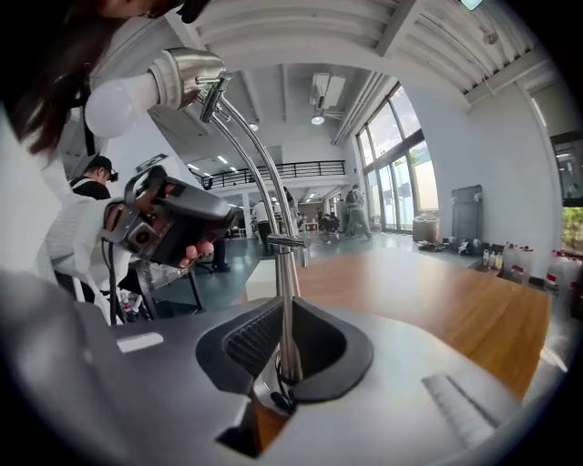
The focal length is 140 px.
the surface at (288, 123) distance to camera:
6485 millimeters.
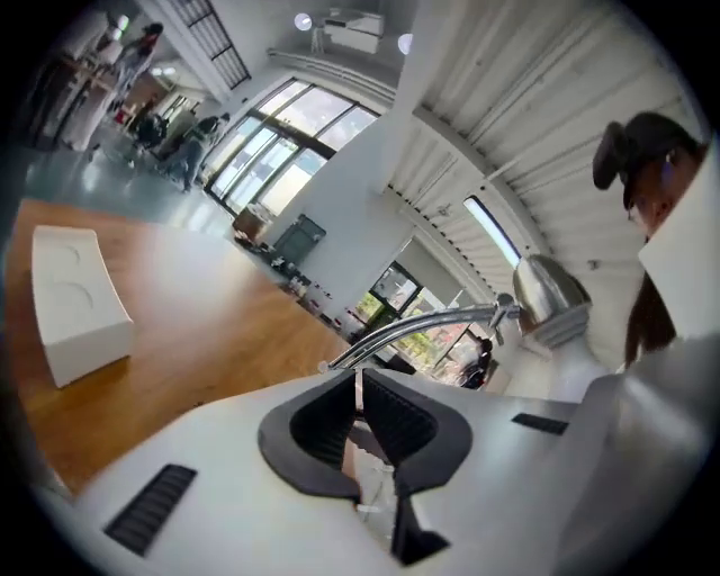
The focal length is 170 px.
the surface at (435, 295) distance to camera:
3788 millimeters.
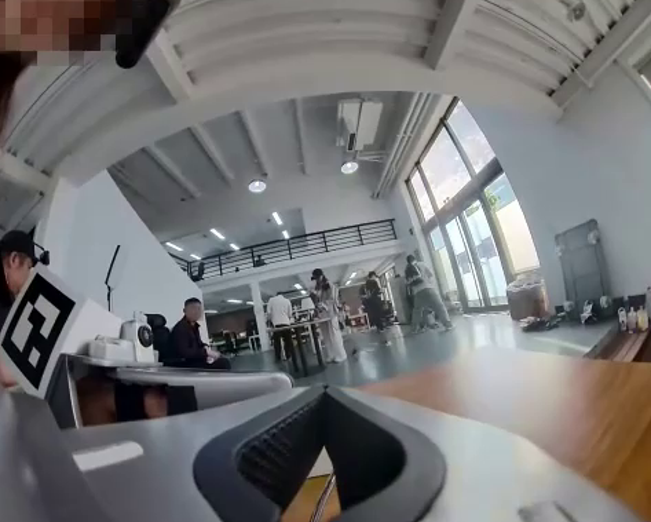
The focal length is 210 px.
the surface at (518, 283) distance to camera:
2812 millimeters.
